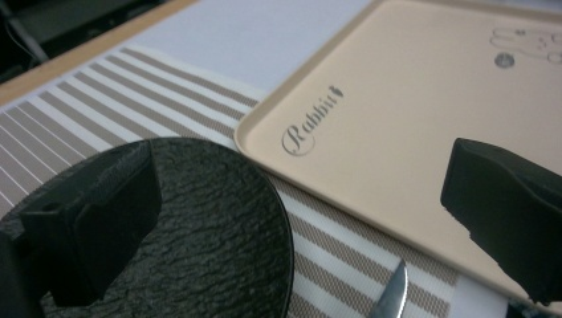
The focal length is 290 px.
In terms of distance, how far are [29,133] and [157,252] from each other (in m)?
0.221

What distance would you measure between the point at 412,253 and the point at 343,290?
0.053m

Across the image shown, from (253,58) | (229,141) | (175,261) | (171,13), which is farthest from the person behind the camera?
(171,13)

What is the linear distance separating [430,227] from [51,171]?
31.8cm

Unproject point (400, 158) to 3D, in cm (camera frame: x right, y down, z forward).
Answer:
(9.9, -0.1, 23.8)

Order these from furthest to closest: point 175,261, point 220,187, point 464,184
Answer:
1. point 220,187
2. point 175,261
3. point 464,184

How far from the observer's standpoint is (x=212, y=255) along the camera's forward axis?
189mm

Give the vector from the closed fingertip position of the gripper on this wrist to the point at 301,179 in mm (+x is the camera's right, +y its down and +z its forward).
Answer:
(6, 14, 109)

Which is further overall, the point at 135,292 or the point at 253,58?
the point at 253,58

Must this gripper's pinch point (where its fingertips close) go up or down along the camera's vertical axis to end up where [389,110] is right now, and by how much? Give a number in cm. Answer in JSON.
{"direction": "up", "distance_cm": 4.9}

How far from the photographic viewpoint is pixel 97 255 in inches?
2.35

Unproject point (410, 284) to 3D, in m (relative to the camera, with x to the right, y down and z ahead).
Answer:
(0.080, 0.077, 0.177)

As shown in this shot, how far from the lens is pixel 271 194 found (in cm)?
20.0

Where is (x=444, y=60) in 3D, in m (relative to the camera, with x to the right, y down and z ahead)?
(0.186, -0.113, 0.325)

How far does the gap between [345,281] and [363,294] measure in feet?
0.042

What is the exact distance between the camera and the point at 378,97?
0.291 m

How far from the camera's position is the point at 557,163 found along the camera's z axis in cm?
22.3

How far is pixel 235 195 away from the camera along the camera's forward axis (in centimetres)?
21.0

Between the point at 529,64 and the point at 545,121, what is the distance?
0.096 m

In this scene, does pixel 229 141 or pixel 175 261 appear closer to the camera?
pixel 175 261

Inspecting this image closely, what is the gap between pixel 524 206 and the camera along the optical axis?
0.211 feet

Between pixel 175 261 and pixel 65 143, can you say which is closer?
pixel 175 261

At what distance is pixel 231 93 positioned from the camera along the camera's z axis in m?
0.316

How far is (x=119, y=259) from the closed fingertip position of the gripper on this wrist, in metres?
0.069

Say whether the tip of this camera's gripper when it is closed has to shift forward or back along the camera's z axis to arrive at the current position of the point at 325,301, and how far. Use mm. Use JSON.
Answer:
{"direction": "forward", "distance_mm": 62}

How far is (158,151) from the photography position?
241 millimetres

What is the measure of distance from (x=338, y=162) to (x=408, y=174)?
0.182 ft
